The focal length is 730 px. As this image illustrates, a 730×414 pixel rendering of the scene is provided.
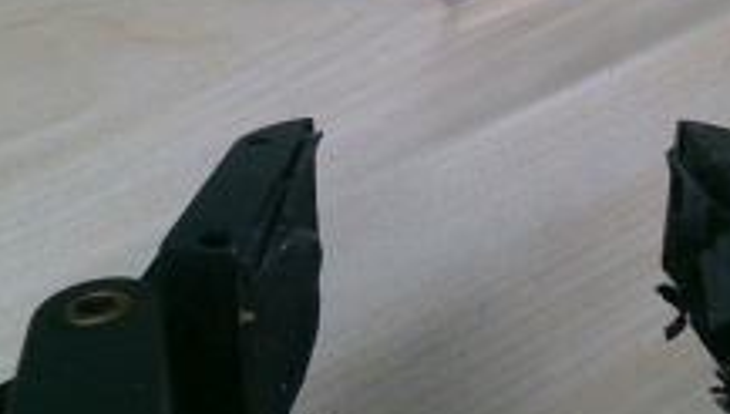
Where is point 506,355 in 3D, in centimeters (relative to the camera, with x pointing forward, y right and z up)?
(14.2, 2.8, -2.9)

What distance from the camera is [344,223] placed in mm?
155

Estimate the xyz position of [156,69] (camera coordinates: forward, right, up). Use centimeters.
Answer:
(17.1, -4.8, 3.2)

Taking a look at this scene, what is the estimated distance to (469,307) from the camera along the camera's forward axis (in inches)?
5.77

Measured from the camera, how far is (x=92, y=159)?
0.531ft

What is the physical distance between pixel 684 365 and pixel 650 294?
0.59 inches

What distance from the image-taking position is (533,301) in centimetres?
14.7

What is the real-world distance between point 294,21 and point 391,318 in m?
0.076

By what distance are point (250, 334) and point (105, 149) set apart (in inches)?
4.03

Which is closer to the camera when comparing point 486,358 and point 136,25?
point 486,358

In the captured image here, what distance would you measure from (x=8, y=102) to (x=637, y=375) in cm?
14.6

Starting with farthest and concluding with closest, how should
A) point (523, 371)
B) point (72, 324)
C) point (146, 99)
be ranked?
point (146, 99)
point (523, 371)
point (72, 324)

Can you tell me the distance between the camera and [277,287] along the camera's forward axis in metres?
0.080

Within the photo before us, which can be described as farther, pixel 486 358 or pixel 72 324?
pixel 486 358

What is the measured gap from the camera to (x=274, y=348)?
81 mm

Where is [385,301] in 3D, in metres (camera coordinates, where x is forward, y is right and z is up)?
(0.147, 0.004, -0.018)

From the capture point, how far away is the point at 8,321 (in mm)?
148

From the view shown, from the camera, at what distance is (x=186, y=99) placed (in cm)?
16.8

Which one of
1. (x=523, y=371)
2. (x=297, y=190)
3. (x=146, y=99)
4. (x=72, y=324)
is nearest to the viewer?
(x=72, y=324)

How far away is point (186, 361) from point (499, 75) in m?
0.116

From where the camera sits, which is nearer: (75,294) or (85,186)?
(75,294)

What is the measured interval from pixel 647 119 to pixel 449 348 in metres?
0.071

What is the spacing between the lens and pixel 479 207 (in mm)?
155
